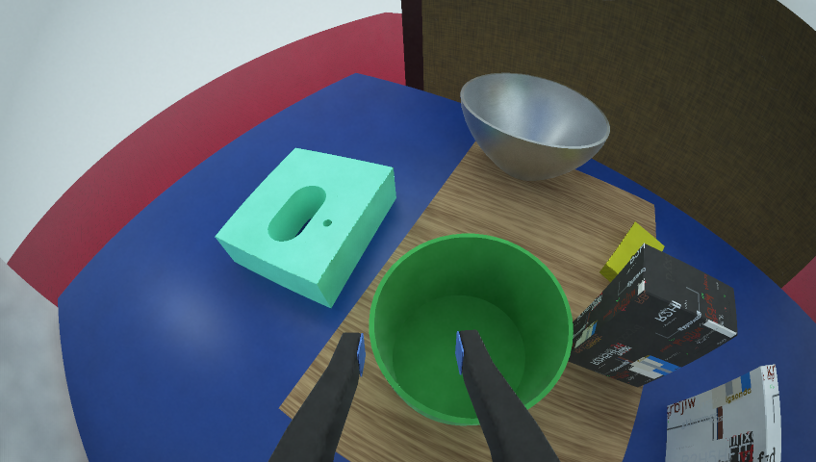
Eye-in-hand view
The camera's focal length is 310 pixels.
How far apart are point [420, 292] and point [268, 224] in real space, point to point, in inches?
Approx. 6.1 inches.
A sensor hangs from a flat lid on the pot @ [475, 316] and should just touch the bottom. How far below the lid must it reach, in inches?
Approx. 3.0 inches.
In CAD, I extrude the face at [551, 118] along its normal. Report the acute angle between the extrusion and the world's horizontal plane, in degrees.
Approx. 33°.
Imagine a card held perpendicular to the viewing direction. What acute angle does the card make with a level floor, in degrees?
Approx. 39°.
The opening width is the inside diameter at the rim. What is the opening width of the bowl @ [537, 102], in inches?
Approx. 6.7 inches.
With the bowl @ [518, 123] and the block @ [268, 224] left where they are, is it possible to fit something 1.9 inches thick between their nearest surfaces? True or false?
True.
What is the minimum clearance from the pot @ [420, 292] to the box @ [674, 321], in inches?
Approx. 1.1 inches.
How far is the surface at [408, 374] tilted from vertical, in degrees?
Approx. 90°.
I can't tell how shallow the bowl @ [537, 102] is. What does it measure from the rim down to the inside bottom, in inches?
Approx. 3.3 inches.
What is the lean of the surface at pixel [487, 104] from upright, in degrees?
Approx. 28°.
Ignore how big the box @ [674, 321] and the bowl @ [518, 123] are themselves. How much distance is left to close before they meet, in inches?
Approx. 5.2 inches.
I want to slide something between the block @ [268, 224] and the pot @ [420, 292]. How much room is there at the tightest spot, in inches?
Approx. 2.4 inches.
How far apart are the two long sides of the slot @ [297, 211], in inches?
Approx. 1.6 inches.
